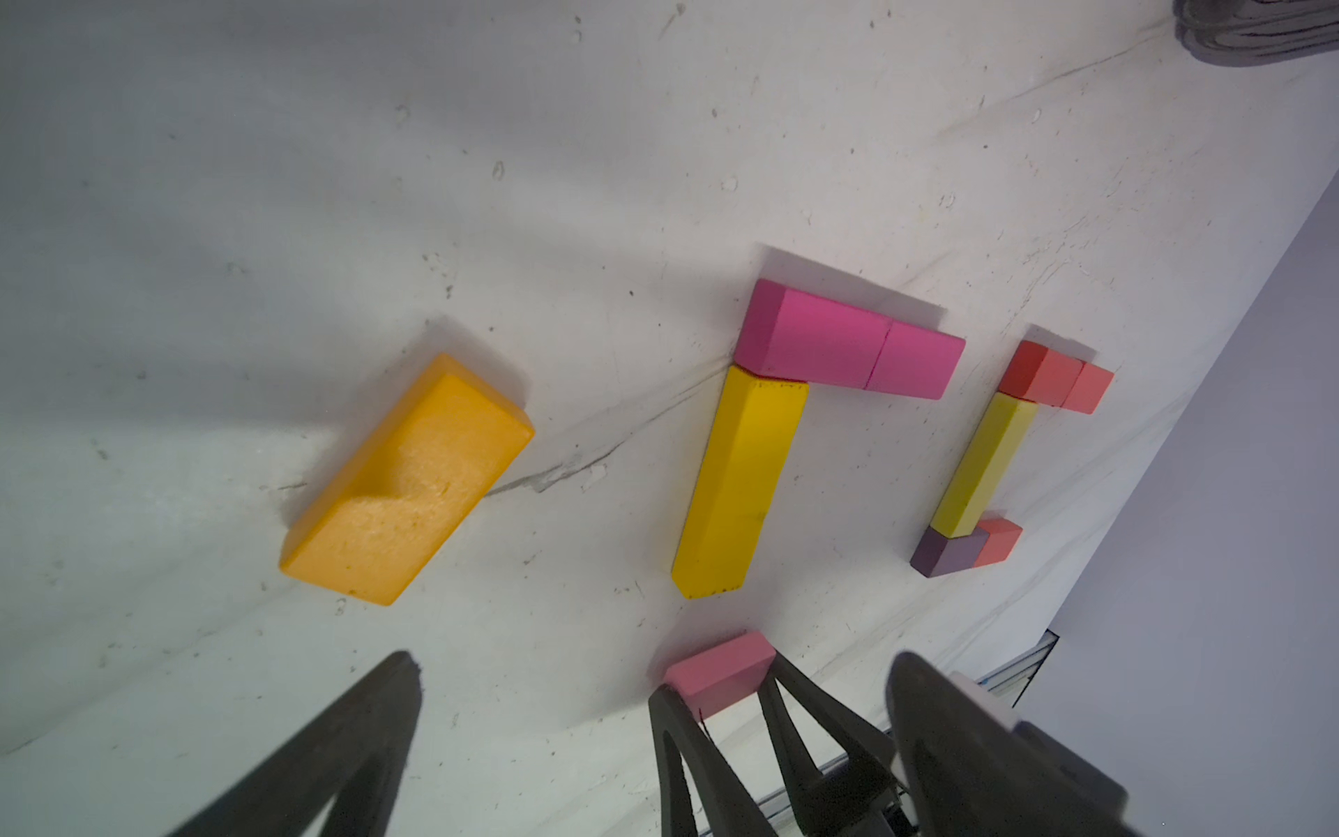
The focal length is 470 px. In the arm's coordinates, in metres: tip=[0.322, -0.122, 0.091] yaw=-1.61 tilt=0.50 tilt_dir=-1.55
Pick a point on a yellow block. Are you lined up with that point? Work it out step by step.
Yellow block: pixel (760, 411)
Where the gripper would land: (553, 489)
Offset right in the image ~ 0.072 m
Offset up in the image ~ 0.016 m
Image right, in the arm's axes = (cos(yaw), sin(yaw)) = (cos(-1.61), sin(-1.61)) = (-0.039, -0.999)
Image up, in the arm's axes = (-sin(yaw), cos(yaw)) = (0.999, -0.039)
Move = offset right * image right + offset up * image up = 0.072 * (-0.039, -0.999) + 0.016 * (0.999, -0.039) = (0.013, -0.073) m
New position = tip + move = (0.322, -0.122) + (0.013, -0.073) = (0.335, -0.195) m
Length of the move = sqrt(0.013**2 + (-0.073)**2) = 0.074 m
Lined up (within 0.02 m)? 0.074 >= 0.02, so no
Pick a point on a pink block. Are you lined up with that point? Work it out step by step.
Pink block: pixel (718, 675)
Where the gripper would land: (553, 489)
Offset right in the image ~ 0.066 m
Offset up in the image ~ -0.113 m
Image right, in the arm's axes = (cos(yaw), sin(yaw)) = (cos(-1.61), sin(-1.61)) = (-0.039, -0.999)
Image up, in the arm's axes = (-sin(yaw), cos(yaw)) = (0.999, -0.039)
Move = offset right * image right + offset up * image up = 0.066 * (-0.039, -0.999) + (-0.113) * (0.999, -0.039) = (-0.115, -0.062) m
New position = tip + move = (0.322, -0.122) + (-0.115, -0.062) = (0.207, -0.184) m
Length of the move = sqrt((-0.115)**2 + (-0.062)**2) = 0.131 m
Lined up (within 0.02 m)? 0.131 >= 0.02, so no
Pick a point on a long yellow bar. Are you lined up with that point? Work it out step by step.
Long yellow bar: pixel (1006, 423)
Where the gripper would land: (553, 489)
Offset right in the image ~ 0.261 m
Offset up in the image ~ -0.034 m (measured in the arm's xy plane; from this camera angle, the point appears above the landing spot)
Image right, in the arm's axes = (cos(yaw), sin(yaw)) = (cos(-1.61), sin(-1.61)) = (-0.039, -0.999)
Image up, in the arm's axes = (-sin(yaw), cos(yaw)) = (0.999, -0.039)
Move = offset right * image right + offset up * image up = 0.261 * (-0.039, -0.999) + (-0.034) * (0.999, -0.039) = (-0.044, -0.259) m
New position = tip + move = (0.322, -0.122) + (-0.044, -0.259) = (0.278, -0.381) m
Length of the move = sqrt((-0.044)**2 + (-0.259)**2) = 0.263 m
Lined up (within 0.02 m)? 0.263 >= 0.02, so no
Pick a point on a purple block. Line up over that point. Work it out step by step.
Purple block: pixel (941, 556)
Where the gripper would land: (553, 489)
Offset right in the image ~ 0.239 m
Offset up in the image ~ -0.118 m
Image right, in the arm's axes = (cos(yaw), sin(yaw)) = (cos(-1.61), sin(-1.61)) = (-0.039, -0.999)
Image up, in the arm's axes = (-sin(yaw), cos(yaw)) = (0.999, -0.039)
Move = offset right * image right + offset up * image up = 0.239 * (-0.039, -0.999) + (-0.118) * (0.999, -0.039) = (-0.127, -0.234) m
New position = tip + move = (0.322, -0.122) + (-0.127, -0.234) = (0.195, -0.356) m
Length of the move = sqrt((-0.127)**2 + (-0.234)**2) = 0.266 m
Lined up before the move (within 0.02 m)? 0.266 >= 0.02, so no
